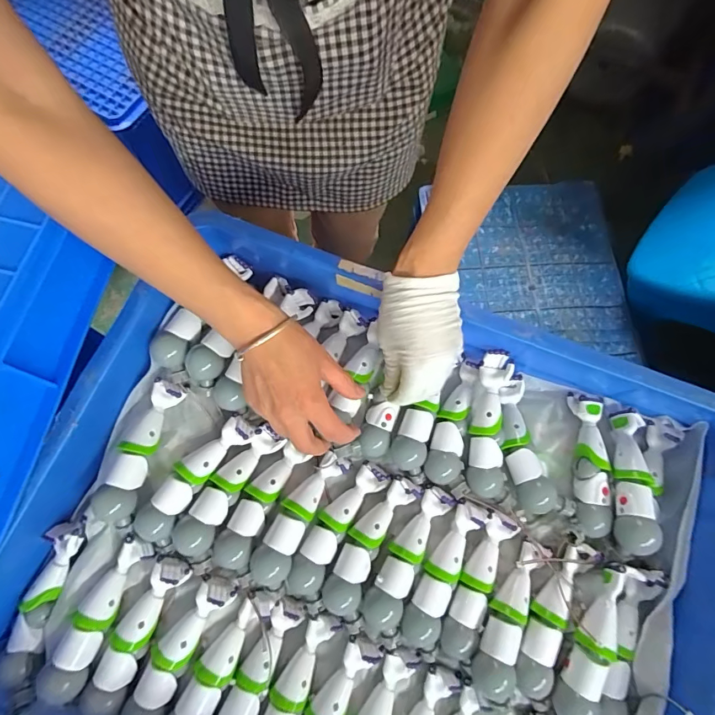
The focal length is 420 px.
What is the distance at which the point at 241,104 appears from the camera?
0.450 metres

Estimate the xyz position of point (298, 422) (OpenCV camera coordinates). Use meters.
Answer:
(-0.051, 0.057, 0.367)

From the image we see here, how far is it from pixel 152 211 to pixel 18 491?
25.6 cm

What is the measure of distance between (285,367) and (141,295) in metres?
0.168

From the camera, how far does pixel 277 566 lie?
382 millimetres

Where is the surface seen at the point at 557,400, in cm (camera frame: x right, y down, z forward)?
(21.8, 4.7, 46.1)

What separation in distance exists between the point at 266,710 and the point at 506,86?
1.717 feet

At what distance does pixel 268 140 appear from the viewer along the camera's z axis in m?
0.511

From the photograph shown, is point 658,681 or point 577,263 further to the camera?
point 577,263

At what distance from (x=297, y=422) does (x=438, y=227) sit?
19.8cm

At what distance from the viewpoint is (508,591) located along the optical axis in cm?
39.7

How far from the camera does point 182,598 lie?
1.291 feet

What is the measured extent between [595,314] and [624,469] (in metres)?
0.535

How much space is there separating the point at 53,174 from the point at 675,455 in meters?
0.574

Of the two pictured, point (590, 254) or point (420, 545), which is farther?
point (590, 254)

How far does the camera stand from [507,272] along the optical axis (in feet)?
2.876

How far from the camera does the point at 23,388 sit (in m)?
0.346

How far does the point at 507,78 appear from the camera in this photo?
0.863 ft

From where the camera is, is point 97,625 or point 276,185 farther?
point 276,185

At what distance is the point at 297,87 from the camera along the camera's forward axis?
0.425 m

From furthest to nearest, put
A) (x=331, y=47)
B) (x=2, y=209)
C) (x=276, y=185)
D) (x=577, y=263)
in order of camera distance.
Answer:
(x=577, y=263) > (x=276, y=185) > (x=331, y=47) > (x=2, y=209)

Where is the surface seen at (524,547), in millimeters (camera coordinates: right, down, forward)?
(166, 188, 419)

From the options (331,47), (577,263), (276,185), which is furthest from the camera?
(577,263)
